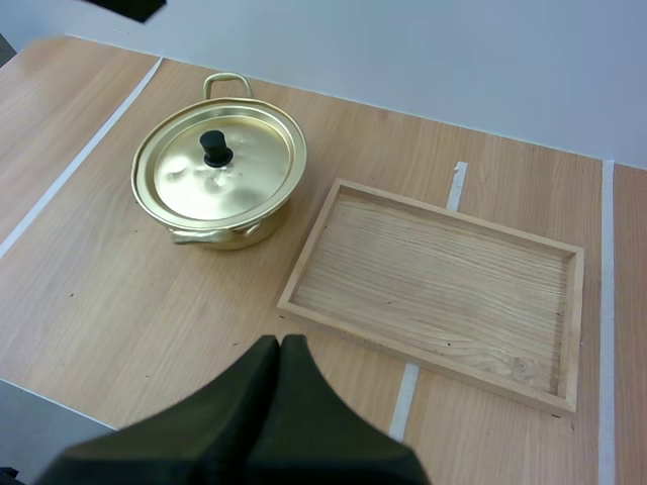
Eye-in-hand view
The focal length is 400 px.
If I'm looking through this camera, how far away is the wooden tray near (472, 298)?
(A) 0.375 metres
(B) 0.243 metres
(A)
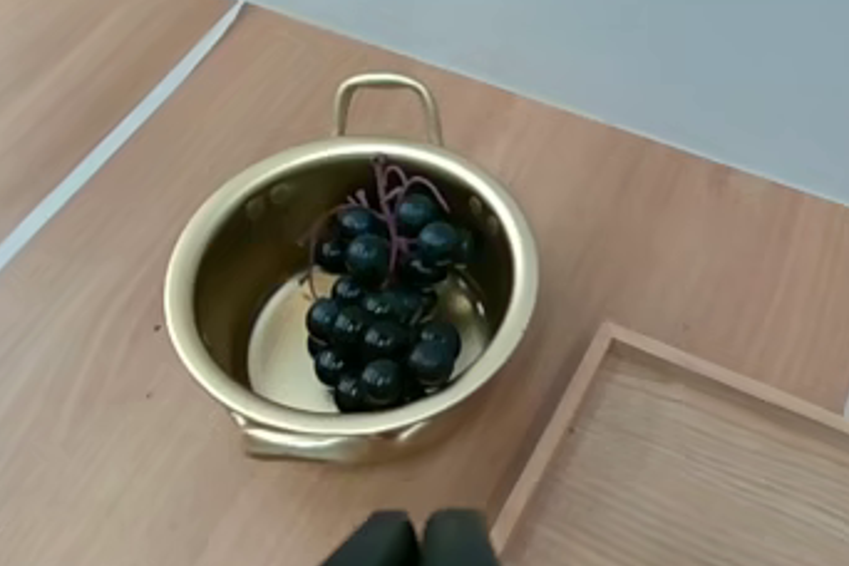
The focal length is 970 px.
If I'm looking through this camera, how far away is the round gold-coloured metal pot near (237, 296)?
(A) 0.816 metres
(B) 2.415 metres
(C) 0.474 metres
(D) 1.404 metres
(C)
